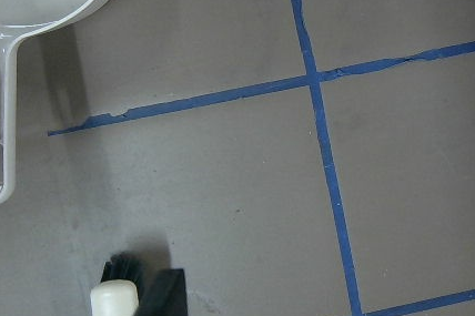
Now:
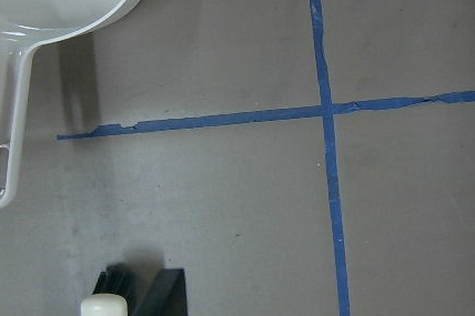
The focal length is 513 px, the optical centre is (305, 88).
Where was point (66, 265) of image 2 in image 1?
[69, 260]
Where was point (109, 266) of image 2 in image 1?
[113, 256]
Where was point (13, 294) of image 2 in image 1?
[19, 295]
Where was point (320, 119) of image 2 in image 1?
[307, 88]
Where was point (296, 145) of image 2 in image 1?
[287, 116]
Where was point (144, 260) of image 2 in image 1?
[148, 245]
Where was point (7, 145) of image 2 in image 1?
[0, 141]
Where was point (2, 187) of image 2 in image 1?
[0, 183]
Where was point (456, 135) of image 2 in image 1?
[439, 91]
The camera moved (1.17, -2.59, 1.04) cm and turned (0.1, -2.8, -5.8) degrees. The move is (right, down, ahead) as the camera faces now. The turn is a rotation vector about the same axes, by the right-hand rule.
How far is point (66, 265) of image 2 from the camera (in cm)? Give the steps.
Match in image 1: (69, 260)
Lens distortion: small
With the camera's turn undone = (69, 260) rotated by (-0.1, 2.8, 5.8) degrees = (83, 234)
Shift in y = 234 - 265 = -31 px
Pixels from centre = 234 - 88 = 146 px
Depth = (focal length · move down - pixels from centre · move ahead) / shift = (513 · (-2.59) - 146 · 1.04) / (-31) = (-1328.67 - 151.84) / (-31) = -1480.51 / (-31) = 47.8 cm
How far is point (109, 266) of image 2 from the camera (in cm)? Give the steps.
Match in image 1: (113, 256)
Lens distortion: small
With the camera's turn undone = (113, 256) rotated by (-0.1, 2.8, 5.8) degrees = (125, 235)
Shift in y = 235 - 266 = -31 px
Pixels from centre = 235 - 88 = 147 px
Depth = (focal length · move down - pixels from centre · move ahead) / shift = (513 · (-2.59) - 147 · 1.04) / (-31) = (-1328.67 - 152.88) / (-31) = -1481.55 / (-31) = 47.8 cm
